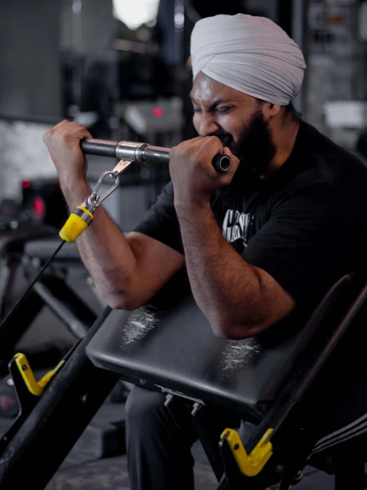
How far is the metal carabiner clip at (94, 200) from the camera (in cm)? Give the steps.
Opposite edges: (123, 160), (63, 241)
Real size ≈ 17.5 cm
Size in the image = √((123 − 63)² + (241 − 160)²) = 101 px
Focal length ≈ 1450 px
Depth = focal length × real size ÷ size in the image = 1450 × 17.5 ÷ 101 = 251.2 cm
